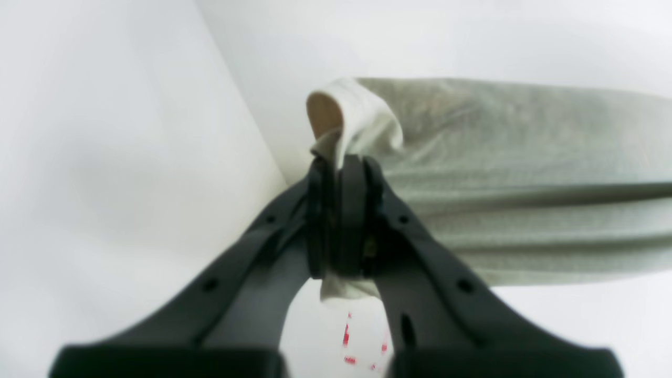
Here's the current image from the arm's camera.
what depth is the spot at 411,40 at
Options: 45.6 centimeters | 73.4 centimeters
45.6 centimeters
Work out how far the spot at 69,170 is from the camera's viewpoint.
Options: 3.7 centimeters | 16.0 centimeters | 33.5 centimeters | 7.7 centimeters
33.5 centimeters
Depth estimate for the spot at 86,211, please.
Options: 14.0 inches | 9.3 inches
14.0 inches
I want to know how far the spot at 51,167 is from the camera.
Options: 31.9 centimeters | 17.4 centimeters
31.9 centimeters
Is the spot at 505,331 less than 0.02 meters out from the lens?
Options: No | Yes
No
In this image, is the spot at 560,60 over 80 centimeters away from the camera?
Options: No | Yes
No
